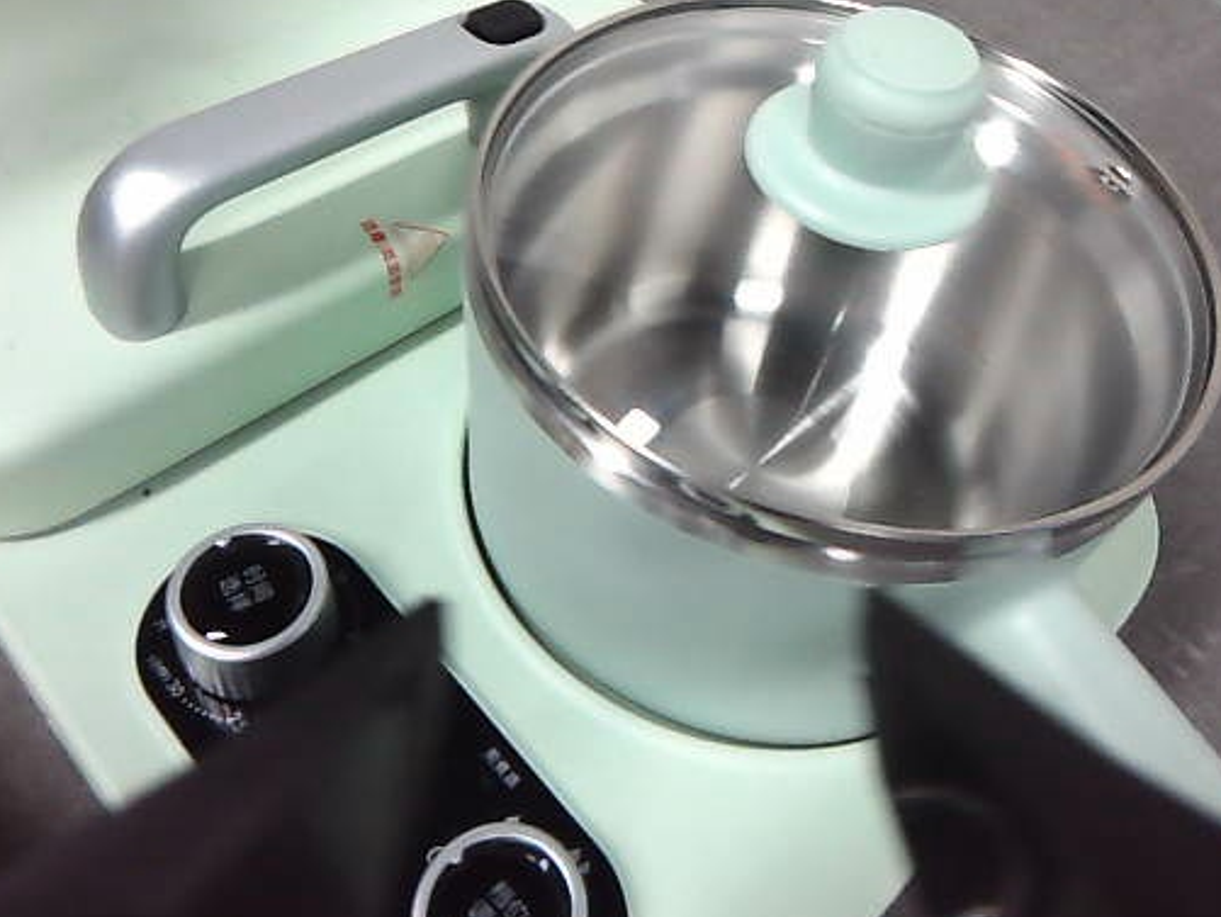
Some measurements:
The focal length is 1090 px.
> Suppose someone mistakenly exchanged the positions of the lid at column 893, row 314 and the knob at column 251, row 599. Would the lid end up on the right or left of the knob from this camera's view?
left
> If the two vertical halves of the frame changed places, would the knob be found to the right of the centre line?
yes
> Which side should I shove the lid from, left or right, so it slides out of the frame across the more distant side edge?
right
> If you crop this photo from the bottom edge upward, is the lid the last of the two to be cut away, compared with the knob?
yes
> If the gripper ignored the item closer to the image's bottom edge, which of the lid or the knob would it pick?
the lid
